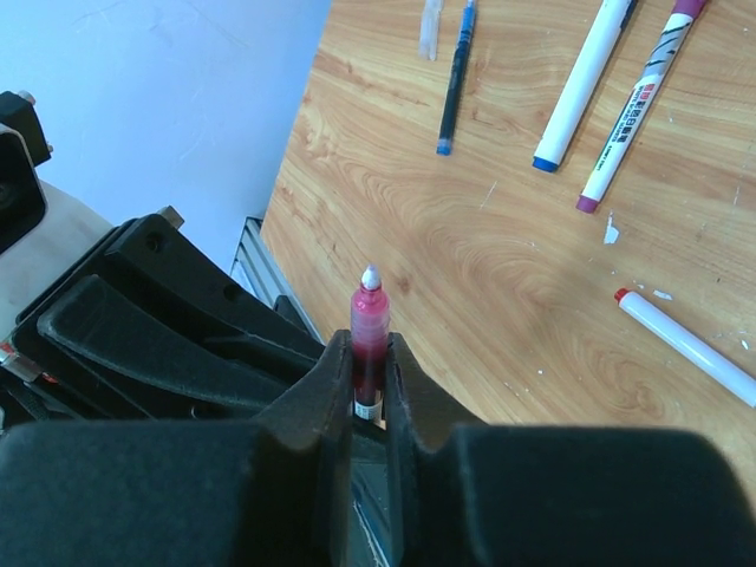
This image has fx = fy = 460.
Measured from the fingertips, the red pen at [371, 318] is 4 cm away.
